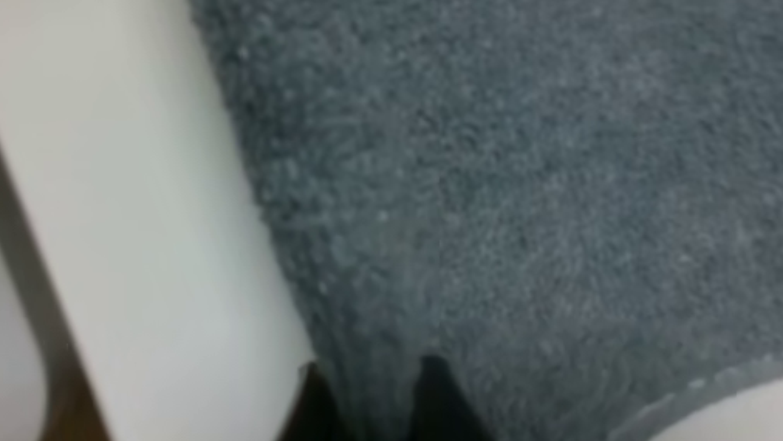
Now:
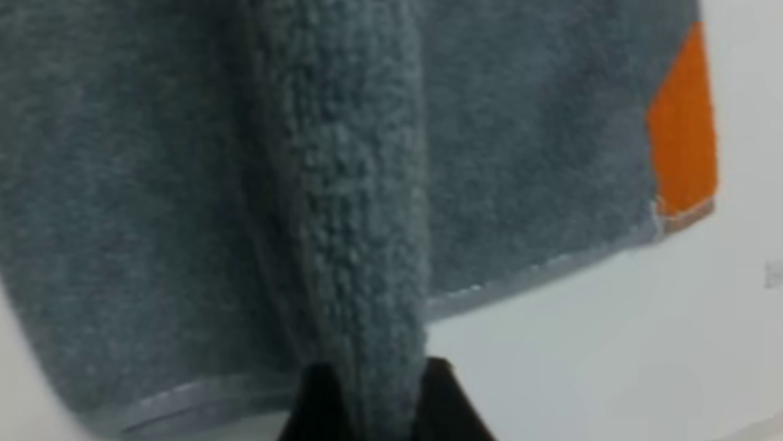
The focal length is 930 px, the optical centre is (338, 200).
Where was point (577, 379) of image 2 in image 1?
out of view
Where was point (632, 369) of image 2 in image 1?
out of view
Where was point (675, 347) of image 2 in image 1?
out of view
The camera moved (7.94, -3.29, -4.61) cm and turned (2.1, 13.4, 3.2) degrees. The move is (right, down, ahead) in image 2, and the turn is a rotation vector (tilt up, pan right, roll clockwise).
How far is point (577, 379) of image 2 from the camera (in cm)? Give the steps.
Same point in image 1: out of view, so can't triangulate
Estimated depth ≈ 25.1 cm
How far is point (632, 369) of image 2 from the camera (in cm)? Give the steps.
Same point in image 1: out of view, so can't triangulate
Estimated depth ≈ 25.4 cm
